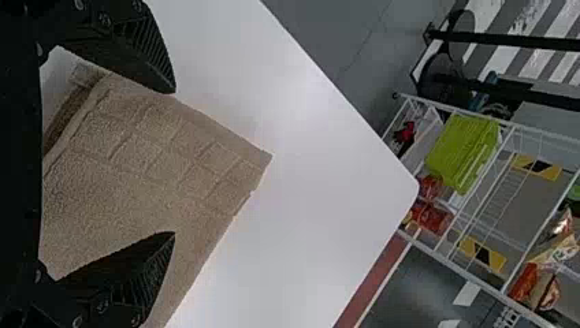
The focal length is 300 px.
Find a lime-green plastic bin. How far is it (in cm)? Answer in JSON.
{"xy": [465, 144], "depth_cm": 139.7}
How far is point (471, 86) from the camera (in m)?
1.78
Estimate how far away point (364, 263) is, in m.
0.55
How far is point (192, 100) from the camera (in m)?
0.24
